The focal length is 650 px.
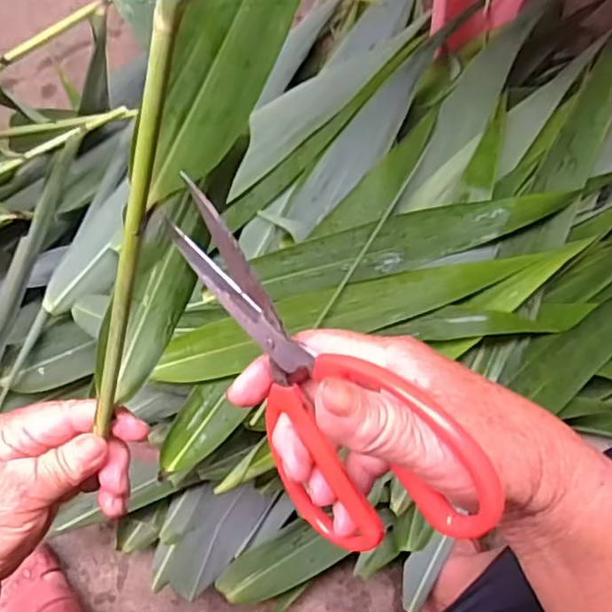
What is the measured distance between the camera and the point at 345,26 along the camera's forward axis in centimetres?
82.6

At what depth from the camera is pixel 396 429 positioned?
0.769ft

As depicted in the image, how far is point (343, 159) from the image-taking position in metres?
0.747

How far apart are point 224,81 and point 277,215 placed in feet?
1.275

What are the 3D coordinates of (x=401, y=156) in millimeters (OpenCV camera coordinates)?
(95, -144, 737)

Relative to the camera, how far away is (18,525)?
31.5 cm

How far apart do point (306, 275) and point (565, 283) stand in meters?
0.298

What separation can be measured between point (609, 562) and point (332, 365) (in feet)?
0.462

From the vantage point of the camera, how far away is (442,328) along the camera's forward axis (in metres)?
0.674

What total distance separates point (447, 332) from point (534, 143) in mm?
256

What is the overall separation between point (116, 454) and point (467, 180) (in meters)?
0.517

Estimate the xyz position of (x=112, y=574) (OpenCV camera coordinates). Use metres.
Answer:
(-0.233, 0.325, 0.721)

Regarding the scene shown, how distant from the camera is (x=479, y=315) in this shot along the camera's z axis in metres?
0.698

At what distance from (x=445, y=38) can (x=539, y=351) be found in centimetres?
35.0

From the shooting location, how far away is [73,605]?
67.1cm

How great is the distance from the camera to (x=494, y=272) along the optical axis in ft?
2.361

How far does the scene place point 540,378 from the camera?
735mm

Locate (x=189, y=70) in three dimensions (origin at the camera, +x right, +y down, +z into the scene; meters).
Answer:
(-0.054, -0.100, 0.315)
